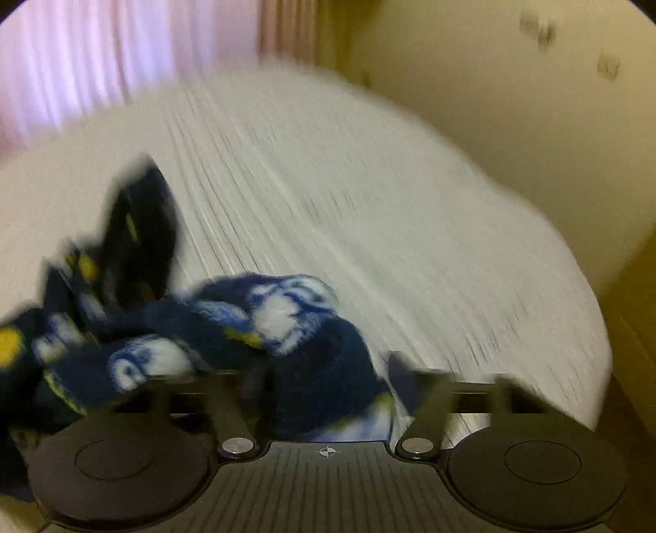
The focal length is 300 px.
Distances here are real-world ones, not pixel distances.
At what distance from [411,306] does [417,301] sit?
12 mm

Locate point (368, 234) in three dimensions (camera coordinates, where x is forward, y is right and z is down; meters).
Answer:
(0.439, 0.066, -0.079)

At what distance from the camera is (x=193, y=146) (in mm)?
604

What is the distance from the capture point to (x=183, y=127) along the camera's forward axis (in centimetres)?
67.8

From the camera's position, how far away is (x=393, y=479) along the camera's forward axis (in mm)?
50

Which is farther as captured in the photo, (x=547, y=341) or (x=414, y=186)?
(x=414, y=186)

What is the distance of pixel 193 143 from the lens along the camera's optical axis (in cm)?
61.6

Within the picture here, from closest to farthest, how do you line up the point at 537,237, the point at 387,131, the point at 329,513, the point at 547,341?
the point at 329,513
the point at 547,341
the point at 537,237
the point at 387,131

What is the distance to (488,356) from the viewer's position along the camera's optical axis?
306 millimetres

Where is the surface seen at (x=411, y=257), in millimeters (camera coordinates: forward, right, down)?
(405, 120, -43)

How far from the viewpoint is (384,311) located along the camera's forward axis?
350mm

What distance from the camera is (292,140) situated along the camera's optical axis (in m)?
0.624

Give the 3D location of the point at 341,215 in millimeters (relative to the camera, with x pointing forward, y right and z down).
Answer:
(465, 28, -113)

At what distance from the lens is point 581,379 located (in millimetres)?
290

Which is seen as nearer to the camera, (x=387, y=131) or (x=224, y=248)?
(x=224, y=248)

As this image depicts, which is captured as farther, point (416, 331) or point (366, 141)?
point (366, 141)

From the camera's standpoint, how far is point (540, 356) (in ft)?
1.005

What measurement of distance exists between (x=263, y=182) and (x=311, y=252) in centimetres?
19.3

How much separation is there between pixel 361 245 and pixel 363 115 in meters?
0.525

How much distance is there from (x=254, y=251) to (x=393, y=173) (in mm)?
318

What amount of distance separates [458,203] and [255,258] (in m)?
0.360

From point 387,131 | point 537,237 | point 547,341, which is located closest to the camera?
point 547,341

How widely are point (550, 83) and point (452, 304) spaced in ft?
3.835
